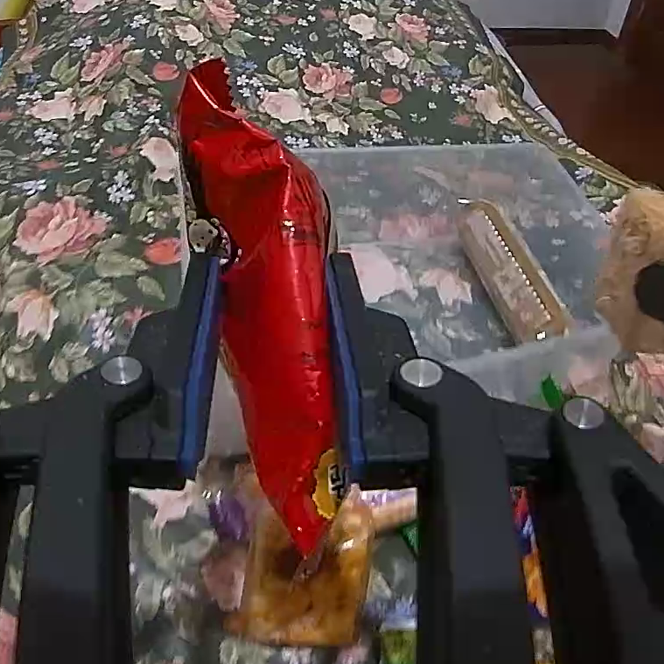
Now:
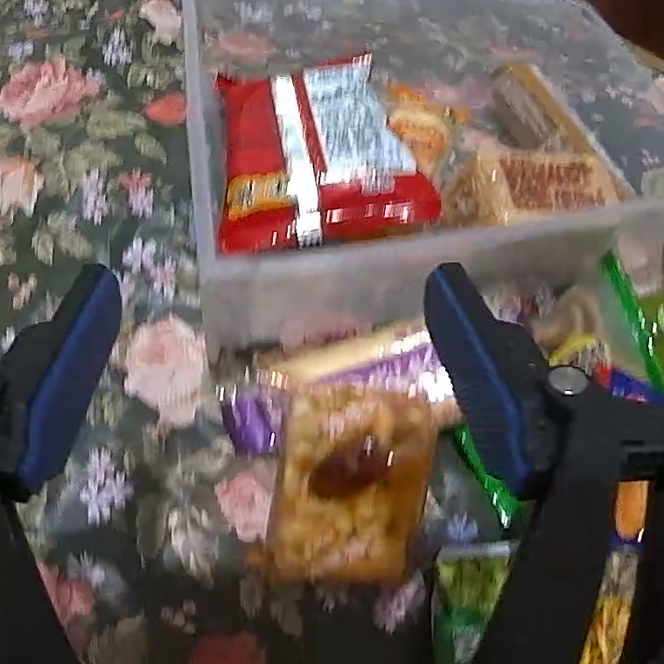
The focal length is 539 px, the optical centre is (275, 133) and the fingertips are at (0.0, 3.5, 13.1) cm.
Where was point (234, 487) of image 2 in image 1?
[217, 569]
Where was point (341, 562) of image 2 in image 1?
[301, 628]
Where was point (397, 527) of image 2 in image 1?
[346, 602]
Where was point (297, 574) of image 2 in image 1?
[265, 636]
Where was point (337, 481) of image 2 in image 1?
[295, 565]
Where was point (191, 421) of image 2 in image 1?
[183, 516]
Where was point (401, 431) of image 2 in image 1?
[347, 528]
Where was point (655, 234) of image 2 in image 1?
[604, 352]
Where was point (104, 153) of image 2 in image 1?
[111, 291]
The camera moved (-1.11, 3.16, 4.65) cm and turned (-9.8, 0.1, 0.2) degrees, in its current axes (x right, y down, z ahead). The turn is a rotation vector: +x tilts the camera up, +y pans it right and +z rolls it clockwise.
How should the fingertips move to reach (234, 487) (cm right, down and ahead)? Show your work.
Same point in image 1: (217, 569)
Lens distortion: too large to triangulate
Estimated depth ≈ 17.4 cm
Right of the camera ≈ -1.6 cm
Down from the camera ≈ 13.6 cm
From the fingertips = (right, down, depth) - fingertips = (-1.6, 13.6, 17.4) - (0.0, 3.5, 13.1) = (-1.6, 10.1, 4.3) cm
Between the fingers? no
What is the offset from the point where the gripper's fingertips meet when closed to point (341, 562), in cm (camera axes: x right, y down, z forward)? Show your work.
Same point in image 1: (301, 628)
Lens distortion: too large to triangulate
Estimated depth ≈ 13.4 cm
Right of the camera ≈ 2.2 cm
Down from the camera ≈ 14.0 cm
From the fingertips = (right, down, depth) - fingertips = (2.2, 14.0, 13.4) - (0.0, 3.5, 13.1) = (2.2, 10.5, 0.3) cm
Between the fingers? no
